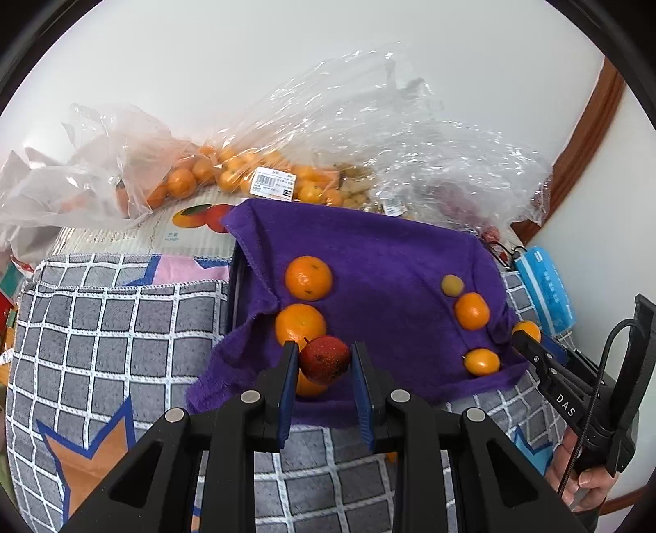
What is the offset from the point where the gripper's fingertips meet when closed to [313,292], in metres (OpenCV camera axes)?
(-0.008, -0.028, 0.086)

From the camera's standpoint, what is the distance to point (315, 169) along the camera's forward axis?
29.9cm

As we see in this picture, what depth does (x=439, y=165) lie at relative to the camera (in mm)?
272

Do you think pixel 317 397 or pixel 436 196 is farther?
pixel 436 196

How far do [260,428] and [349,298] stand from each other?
0.620 ft

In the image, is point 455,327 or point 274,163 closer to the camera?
point 455,327

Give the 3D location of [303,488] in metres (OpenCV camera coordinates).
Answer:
(-0.015, 0.152, 0.143)

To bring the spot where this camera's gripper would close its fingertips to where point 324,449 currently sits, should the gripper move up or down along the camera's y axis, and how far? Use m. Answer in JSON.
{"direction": "down", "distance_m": 0.092}

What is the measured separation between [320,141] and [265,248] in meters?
0.16

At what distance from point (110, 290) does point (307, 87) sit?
0.30 m

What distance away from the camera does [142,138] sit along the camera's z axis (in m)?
0.17

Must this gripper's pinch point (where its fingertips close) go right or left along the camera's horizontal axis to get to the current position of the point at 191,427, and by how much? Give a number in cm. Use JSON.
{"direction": "left", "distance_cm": 4.2}

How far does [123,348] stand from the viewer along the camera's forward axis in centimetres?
16.3

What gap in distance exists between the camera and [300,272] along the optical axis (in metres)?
0.21

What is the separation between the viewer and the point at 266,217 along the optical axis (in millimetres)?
253

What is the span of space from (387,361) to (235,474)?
0.636ft

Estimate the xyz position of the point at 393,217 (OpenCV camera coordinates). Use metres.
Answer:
(0.085, -0.081, 0.291)

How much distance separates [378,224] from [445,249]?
0.11m

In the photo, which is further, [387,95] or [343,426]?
[387,95]

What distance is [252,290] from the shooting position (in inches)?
8.49

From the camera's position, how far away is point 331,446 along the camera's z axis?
0.17m

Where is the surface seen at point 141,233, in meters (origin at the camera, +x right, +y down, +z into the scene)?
(-0.208, -0.058, 0.230)

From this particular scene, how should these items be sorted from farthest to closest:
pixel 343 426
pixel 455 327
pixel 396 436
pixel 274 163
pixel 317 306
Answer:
pixel 274 163
pixel 455 327
pixel 317 306
pixel 343 426
pixel 396 436

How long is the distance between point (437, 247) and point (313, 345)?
0.27m

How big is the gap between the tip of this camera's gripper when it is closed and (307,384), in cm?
5.1

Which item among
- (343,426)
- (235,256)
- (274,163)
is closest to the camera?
(343,426)

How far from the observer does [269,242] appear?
0.836 ft
